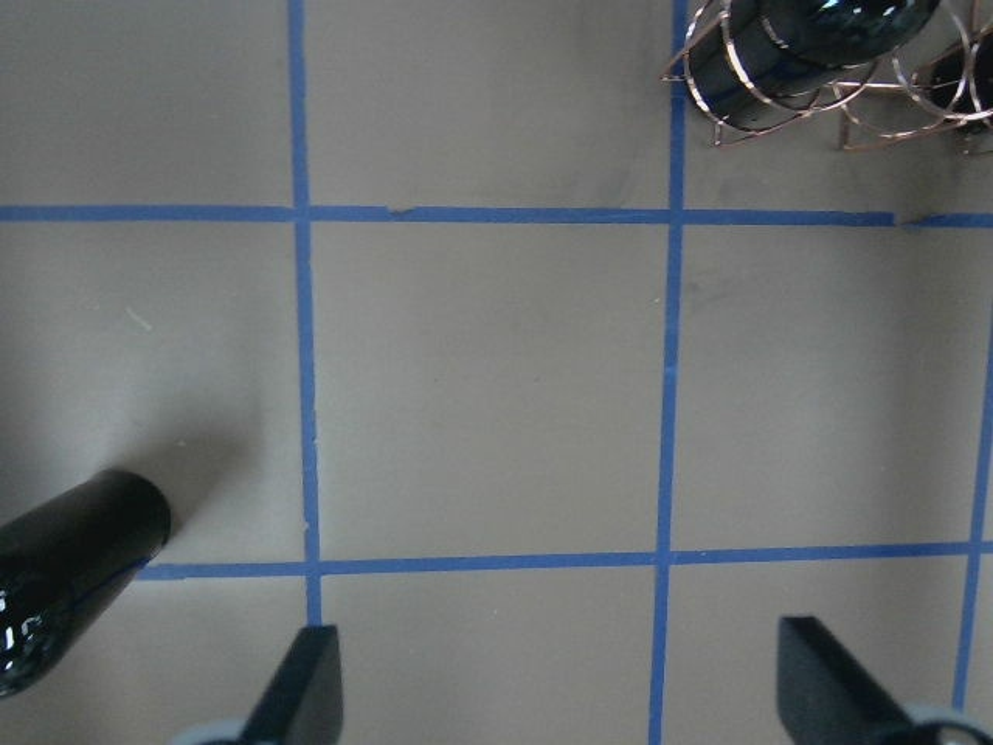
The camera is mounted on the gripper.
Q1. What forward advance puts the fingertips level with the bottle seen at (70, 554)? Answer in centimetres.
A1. About 19.7cm.

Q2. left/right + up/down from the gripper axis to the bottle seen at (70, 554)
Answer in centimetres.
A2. Left 22.9cm, then down 5.2cm.

